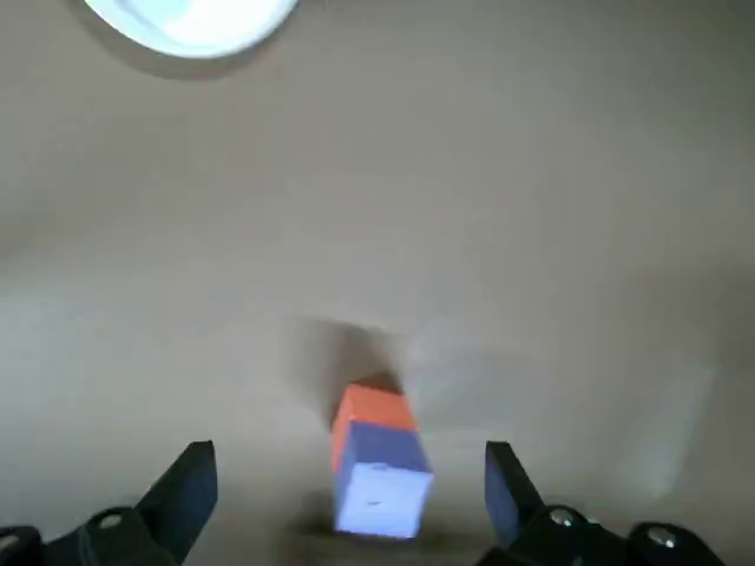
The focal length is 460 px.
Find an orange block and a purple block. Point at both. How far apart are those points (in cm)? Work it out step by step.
Orange block: at (374, 413), depth ≈ 40.1 cm
Purple block: at (380, 492), depth ≈ 33.7 cm
Difference in the image plane ≈ 4.2 cm
Depth difference = 40.1 − 33.7 = 6.4 cm
Total distance = √(difference in the image plane² + depth difference²) = √(4.2² + 6.4²) = 7.7 cm
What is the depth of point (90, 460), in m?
0.425
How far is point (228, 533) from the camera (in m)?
0.461
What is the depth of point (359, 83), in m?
0.377
